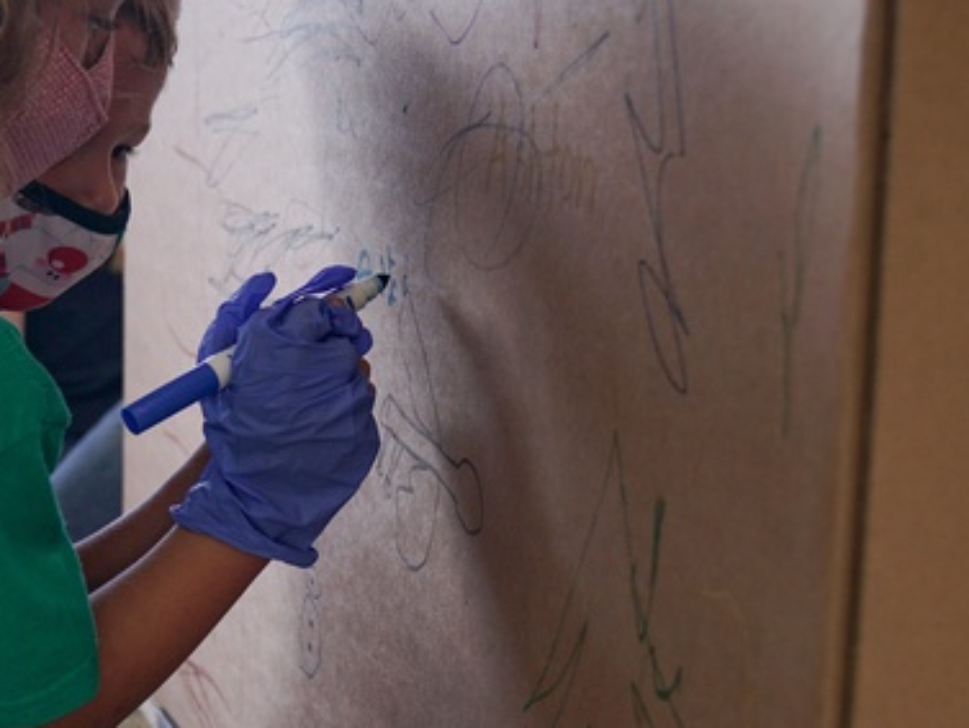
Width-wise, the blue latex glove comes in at 74 millimeters.
